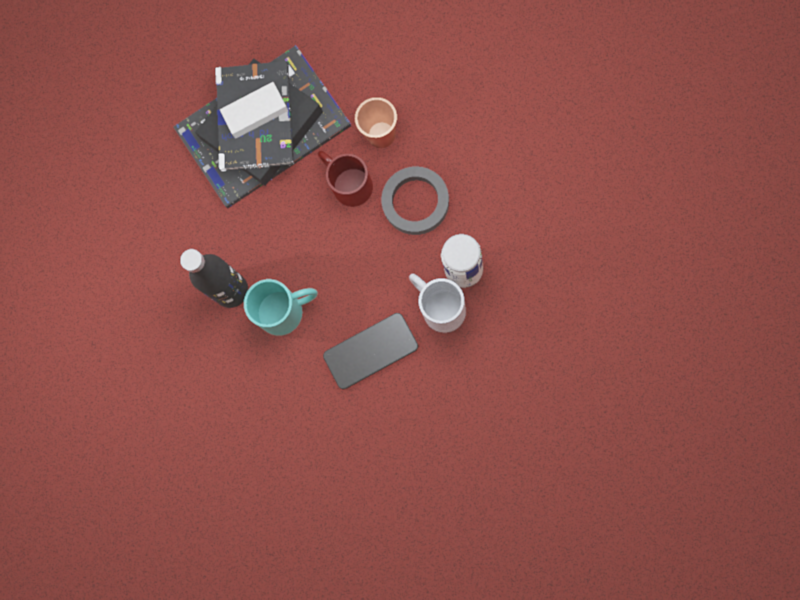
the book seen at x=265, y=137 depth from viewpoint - 1.74 m
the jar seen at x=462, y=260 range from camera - 1.61 m
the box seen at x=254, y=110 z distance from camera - 1.72 m
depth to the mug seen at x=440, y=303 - 1.72 m
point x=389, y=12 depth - 1.83 m
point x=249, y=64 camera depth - 1.78 m
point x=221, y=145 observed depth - 1.74 m
